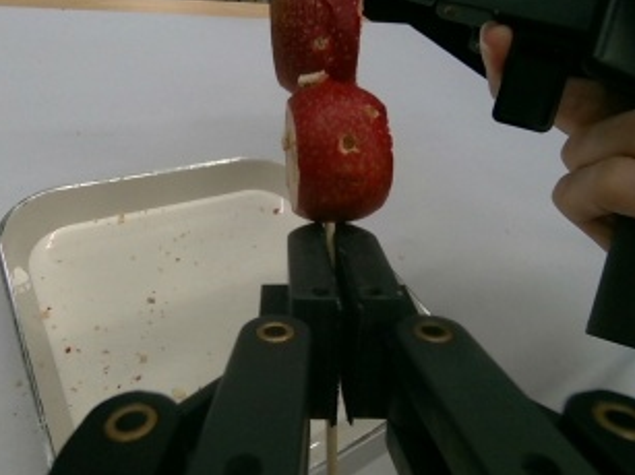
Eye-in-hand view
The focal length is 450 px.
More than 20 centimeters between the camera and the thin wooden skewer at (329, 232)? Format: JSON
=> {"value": false}
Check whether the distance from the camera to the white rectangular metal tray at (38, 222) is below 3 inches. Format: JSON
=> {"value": false}
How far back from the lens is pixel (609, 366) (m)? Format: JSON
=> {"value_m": 0.238}
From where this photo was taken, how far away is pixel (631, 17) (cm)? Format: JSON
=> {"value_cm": 12.7}
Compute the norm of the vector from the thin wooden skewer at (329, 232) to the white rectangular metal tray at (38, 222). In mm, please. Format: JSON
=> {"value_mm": 147}
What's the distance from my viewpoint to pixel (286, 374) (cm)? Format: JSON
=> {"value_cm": 6.2}
